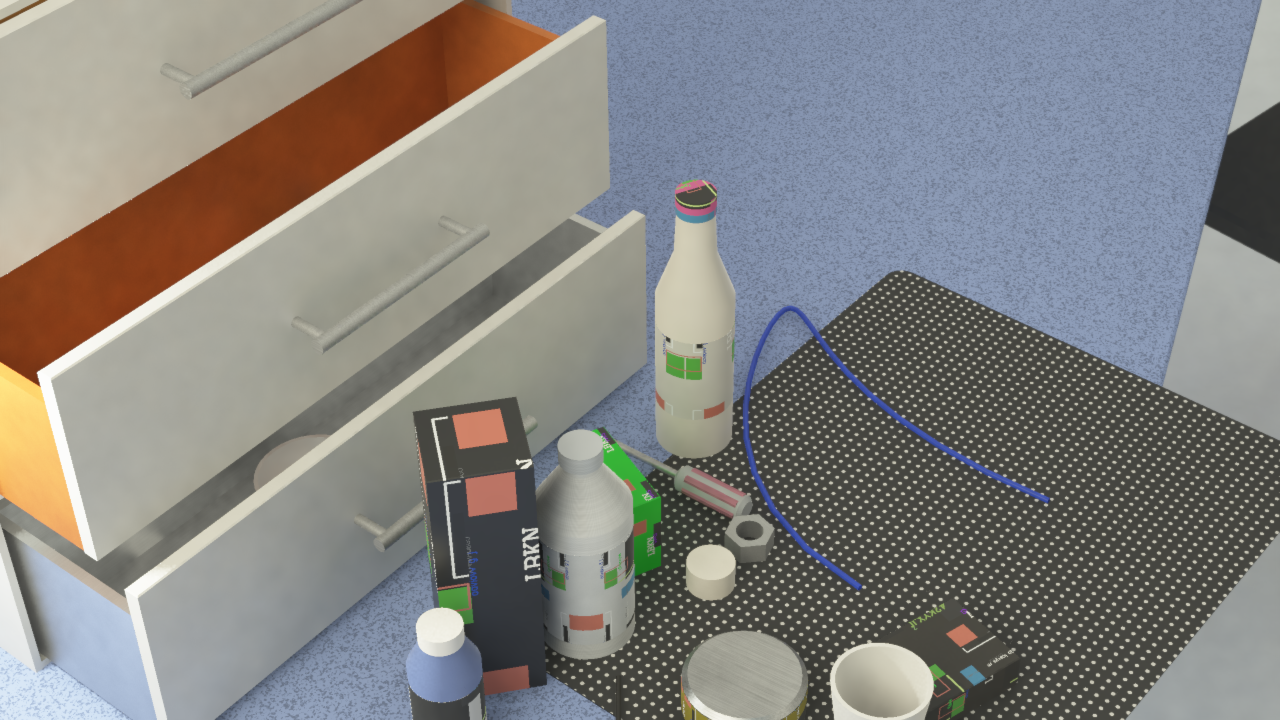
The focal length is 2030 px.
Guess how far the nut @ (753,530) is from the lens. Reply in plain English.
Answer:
Roughly 1.50 m.
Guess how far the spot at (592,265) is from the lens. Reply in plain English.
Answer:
Roughly 1.52 m.
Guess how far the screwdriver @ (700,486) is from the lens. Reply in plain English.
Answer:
Roughly 1.52 m.
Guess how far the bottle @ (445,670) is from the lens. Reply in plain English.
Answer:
Roughly 1.29 m.
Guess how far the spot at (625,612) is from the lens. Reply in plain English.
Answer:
Roughly 1.40 m.
